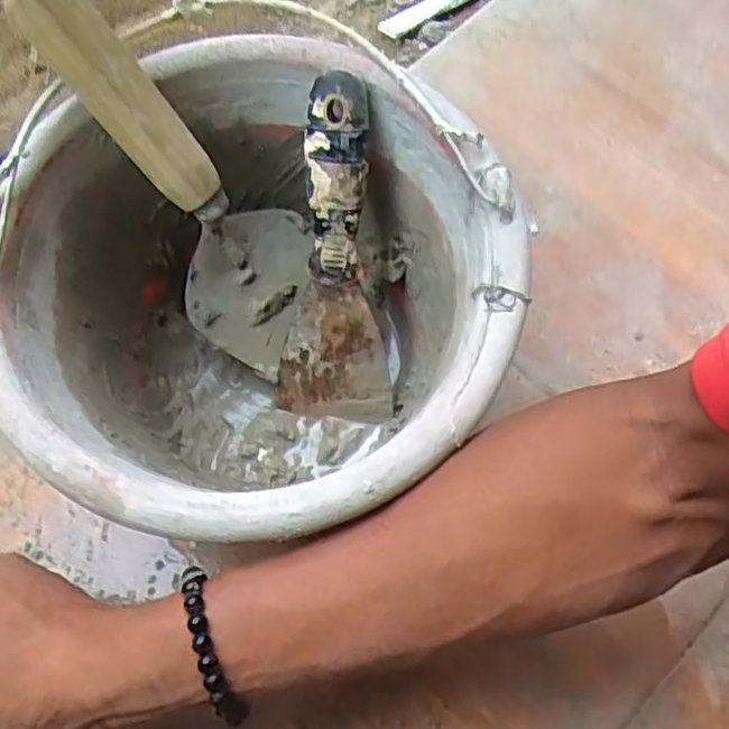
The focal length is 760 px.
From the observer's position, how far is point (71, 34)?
0.338 meters

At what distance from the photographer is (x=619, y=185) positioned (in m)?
0.544

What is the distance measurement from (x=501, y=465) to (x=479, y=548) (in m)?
0.034

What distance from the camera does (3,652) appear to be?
28.9 cm

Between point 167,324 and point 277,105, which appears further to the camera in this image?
point 167,324

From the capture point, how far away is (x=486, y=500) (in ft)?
0.980

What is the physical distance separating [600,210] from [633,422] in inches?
10.96

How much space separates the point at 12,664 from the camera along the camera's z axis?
0.286m

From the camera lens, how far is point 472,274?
354 millimetres

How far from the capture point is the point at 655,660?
420 mm

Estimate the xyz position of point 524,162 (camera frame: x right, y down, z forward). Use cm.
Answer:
(11.2, -14.2, 53.6)

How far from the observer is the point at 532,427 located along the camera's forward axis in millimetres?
312

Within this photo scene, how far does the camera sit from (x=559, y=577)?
296 mm

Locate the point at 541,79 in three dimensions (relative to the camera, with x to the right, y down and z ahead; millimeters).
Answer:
(132, -213, 569)

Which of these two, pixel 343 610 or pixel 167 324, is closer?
pixel 343 610

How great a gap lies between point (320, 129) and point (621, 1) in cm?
35.9

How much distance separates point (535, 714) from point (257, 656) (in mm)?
192

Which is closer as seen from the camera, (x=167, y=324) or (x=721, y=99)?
(x=167, y=324)

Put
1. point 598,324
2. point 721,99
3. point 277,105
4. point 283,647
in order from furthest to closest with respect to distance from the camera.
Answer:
point 721,99 > point 598,324 > point 277,105 > point 283,647

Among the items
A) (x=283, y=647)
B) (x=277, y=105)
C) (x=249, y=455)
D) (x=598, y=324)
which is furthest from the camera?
(x=598, y=324)

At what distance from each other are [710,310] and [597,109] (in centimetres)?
17.3

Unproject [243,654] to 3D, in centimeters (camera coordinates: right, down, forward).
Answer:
(-4.6, 11.1, 29.2)

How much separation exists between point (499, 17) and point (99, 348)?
402 millimetres
